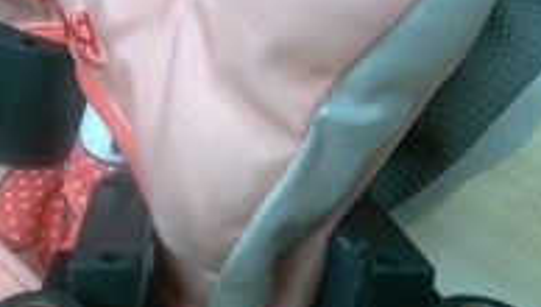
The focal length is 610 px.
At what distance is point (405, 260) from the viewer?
78 millimetres

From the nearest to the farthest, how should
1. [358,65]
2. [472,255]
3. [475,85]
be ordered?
1. [358,65]
2. [475,85]
3. [472,255]

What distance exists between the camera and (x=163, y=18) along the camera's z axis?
0.08 meters

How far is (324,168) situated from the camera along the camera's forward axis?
0.07 metres

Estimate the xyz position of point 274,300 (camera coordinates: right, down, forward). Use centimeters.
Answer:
(0.0, 2.1, 8.6)

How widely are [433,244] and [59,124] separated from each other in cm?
24.5

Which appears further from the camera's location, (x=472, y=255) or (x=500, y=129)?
(x=472, y=255)

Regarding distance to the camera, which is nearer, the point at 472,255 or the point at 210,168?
the point at 210,168

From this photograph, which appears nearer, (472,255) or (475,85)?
(475,85)

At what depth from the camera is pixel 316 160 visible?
7.2cm

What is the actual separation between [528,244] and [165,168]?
0.867 feet

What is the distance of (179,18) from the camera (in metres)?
0.08

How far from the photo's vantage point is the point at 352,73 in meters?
0.07

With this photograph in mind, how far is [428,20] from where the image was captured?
0.07m

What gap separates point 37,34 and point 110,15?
0.061ft

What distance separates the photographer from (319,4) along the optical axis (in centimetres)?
6.6

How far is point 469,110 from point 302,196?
0.127ft

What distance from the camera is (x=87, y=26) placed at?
87 millimetres

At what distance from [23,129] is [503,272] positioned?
0.832 feet

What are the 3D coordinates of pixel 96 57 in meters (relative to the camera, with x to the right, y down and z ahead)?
(-0.026, -0.014, 0.087)

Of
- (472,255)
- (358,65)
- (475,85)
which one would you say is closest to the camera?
(358,65)

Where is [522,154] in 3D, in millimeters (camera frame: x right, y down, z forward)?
(127, 2, 338)
